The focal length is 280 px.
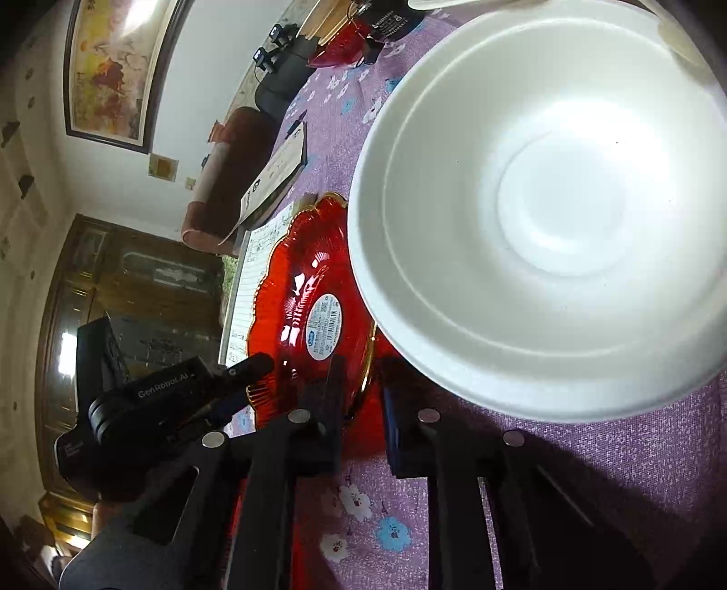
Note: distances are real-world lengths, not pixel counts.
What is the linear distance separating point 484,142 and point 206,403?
204 millimetres

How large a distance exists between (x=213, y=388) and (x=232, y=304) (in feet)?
0.696

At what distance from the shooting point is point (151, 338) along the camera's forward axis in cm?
233.0

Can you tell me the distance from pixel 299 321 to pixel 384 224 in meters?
0.128

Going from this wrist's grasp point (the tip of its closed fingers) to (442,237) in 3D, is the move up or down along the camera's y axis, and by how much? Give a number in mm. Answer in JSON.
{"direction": "up", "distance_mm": 56}

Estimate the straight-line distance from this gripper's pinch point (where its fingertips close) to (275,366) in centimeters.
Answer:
10.1

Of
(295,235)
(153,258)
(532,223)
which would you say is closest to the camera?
(532,223)

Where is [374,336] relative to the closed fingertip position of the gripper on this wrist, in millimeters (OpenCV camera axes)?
(6, -18, -1)

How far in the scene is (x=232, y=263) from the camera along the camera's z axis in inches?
73.81

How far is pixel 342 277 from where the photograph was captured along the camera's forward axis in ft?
0.537

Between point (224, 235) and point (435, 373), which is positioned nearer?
point (435, 373)

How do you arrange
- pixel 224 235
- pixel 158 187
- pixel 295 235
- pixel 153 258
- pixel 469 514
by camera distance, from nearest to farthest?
pixel 469 514, pixel 295 235, pixel 224 235, pixel 158 187, pixel 153 258

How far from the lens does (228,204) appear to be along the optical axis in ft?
3.967

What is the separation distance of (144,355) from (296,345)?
9.944 ft

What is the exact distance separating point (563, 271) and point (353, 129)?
21.0 centimetres

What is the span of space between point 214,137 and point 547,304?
5.969 ft

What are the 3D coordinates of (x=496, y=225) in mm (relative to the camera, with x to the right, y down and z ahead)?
(50, -26, 91)

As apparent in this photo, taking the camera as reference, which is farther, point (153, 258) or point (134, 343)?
point (153, 258)

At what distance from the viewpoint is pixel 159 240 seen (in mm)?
2622

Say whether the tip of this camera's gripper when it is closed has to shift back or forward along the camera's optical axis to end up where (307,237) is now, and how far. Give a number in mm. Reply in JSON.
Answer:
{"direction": "forward", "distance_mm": 54}

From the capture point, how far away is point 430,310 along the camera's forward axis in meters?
0.066

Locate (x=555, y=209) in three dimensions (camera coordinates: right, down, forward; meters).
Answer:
(0.064, -0.029, 0.073)

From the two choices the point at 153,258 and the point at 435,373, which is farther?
the point at 153,258

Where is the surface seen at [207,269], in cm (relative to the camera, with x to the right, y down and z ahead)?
(-179.1, -32.4, 295.9)

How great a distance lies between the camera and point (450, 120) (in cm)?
8.6

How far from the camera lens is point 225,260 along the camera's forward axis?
89.07 inches

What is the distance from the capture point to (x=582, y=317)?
6.0 centimetres
